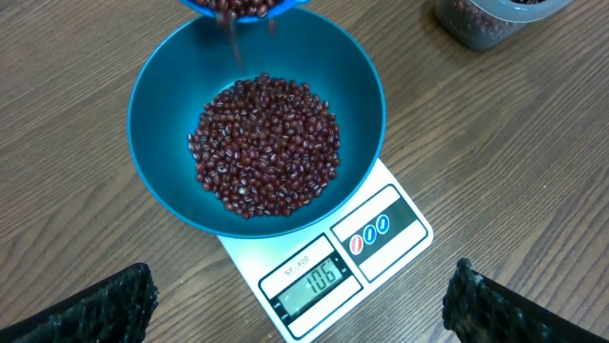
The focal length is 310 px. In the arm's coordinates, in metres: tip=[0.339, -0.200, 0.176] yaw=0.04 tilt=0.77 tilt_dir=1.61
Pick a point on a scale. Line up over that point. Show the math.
Scale: pixel (314, 270)
Spot straight below the gripper: (302, 276)
Gap right in the picture: about 0.009 m
Gap up in the picture: about 0.006 m
Picture right, in the arm's axes = (cos(yaw), sin(yaw)) = (cos(0.04), sin(0.04)) = (0.999, 0.040)
Picture up, in the arm's axes = (-sin(yaw), cos(yaw)) = (-0.040, 0.999)
Move = gap right * picture right + gap up * picture up = 0.009 * (0.999, 0.040) + 0.006 * (-0.040, 0.999) = (0.009, 0.006) m
New position = tip + move = (0.339, -0.200) + (0.009, 0.006) = (0.348, -0.194) m
Distance to move = sqrt(0.009^2 + 0.006^2) = 0.011 m
Lined up before moving (within 0.02 m)? 0.011 < 0.02, so yes
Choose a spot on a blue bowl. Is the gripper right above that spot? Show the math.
Blue bowl: pixel (311, 53)
Spot straight below the gripper: (302, 276)
Gap right in the picture: about 0.005 m
Gap up in the picture: about 0.172 m
Picture right, in the arm's axes = (cos(yaw), sin(yaw)) = (cos(0.04), sin(0.04)) = (0.999, 0.040)
Picture up, in the arm's axes = (-sin(yaw), cos(yaw)) = (-0.040, 0.999)
Move = gap right * picture right + gap up * picture up = 0.005 * (0.999, 0.040) + 0.172 * (-0.040, 0.999) = (-0.002, 0.172) m
New position = tip + move = (0.339, -0.200) + (-0.002, 0.172) = (0.337, -0.028) m
Distance to move = sqrt((-0.002)^2 + 0.172^2) = 0.172 m
Lined up (within 0.02 m)? 0.172 >= 0.02, so no
